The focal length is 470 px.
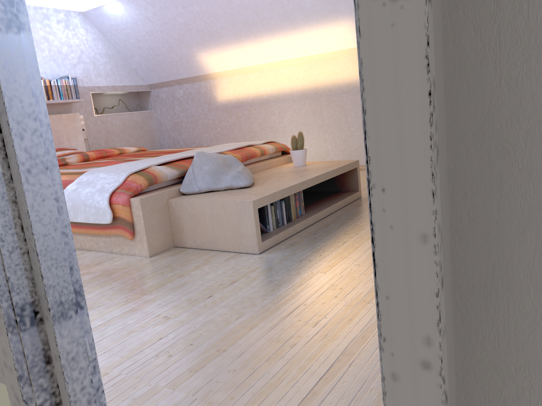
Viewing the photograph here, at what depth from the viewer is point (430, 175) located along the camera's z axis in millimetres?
472

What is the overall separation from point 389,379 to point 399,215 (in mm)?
201

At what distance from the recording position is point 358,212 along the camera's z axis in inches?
130

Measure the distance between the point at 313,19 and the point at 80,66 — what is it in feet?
9.68

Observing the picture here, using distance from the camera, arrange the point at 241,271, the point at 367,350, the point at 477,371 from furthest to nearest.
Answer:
the point at 241,271
the point at 367,350
the point at 477,371

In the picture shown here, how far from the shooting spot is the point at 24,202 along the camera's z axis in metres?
1.06

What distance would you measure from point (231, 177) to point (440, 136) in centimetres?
243

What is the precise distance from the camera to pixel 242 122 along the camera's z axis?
5992 millimetres

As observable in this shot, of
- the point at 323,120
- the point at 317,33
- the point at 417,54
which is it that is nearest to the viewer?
the point at 417,54

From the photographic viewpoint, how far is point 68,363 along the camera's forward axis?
3.77 feet

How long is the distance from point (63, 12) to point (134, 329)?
16.5ft

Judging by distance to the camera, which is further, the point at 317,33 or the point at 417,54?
the point at 317,33

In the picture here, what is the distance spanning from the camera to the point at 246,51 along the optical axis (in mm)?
5465

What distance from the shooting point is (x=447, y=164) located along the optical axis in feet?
2.06

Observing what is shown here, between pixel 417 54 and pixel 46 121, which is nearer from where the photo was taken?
pixel 417 54

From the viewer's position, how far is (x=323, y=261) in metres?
2.37

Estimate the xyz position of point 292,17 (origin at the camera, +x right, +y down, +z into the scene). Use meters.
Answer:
(0.23, -1.92, 4.85)

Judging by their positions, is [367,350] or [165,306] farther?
[165,306]

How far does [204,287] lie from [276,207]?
86 cm

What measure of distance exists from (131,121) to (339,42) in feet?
10.1

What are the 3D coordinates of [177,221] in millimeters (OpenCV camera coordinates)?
(-574, 116, 2886)

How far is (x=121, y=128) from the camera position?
630 cm

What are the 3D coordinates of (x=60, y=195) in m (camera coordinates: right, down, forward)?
(-0.51, -0.02, 1.14)
